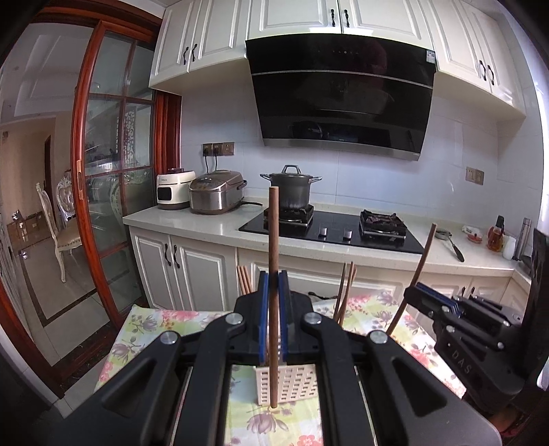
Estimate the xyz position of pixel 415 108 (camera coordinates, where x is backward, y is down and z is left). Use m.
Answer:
(-0.733, -0.565, -0.685)

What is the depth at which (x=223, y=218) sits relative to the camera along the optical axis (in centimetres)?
104.3

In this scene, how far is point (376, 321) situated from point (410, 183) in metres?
0.935

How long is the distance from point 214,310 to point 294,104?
3.716ft

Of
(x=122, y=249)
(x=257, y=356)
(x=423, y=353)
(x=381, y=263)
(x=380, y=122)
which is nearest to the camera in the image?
(x=257, y=356)

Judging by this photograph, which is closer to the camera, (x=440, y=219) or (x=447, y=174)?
(x=447, y=174)

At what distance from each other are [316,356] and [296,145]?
1177 mm

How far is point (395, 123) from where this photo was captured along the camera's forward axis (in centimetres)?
84.0

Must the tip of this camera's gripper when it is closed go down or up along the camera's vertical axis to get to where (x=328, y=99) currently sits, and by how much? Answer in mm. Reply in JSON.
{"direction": "up", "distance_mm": 645}

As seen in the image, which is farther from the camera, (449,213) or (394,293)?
(449,213)

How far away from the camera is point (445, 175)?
37.74 inches

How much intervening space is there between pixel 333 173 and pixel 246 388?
1144mm

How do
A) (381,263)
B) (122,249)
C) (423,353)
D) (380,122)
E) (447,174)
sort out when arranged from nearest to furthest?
(423,353) < (381,263) < (380,122) < (447,174) < (122,249)

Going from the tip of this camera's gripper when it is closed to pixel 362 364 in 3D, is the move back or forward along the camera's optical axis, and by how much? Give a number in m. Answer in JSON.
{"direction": "back", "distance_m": 0.069}

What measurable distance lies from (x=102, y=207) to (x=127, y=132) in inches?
20.69

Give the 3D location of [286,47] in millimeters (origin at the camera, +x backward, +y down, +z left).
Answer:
(-711, -813, -60)

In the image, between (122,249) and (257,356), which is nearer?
(257,356)

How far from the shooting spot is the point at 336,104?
0.878m

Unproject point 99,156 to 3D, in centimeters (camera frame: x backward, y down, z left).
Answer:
(-90.7, -42.2, 105.7)

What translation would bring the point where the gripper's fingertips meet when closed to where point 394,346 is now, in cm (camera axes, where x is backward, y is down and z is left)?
(7.4, 0.8, -4.3)

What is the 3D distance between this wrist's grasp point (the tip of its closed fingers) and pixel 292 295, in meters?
0.035

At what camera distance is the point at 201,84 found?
3.697 ft

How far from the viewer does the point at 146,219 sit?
3.355ft

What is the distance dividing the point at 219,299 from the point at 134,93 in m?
1.457

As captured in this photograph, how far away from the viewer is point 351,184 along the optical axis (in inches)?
46.22

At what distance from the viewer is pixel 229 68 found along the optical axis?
893 millimetres

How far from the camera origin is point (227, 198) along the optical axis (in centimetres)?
111.2
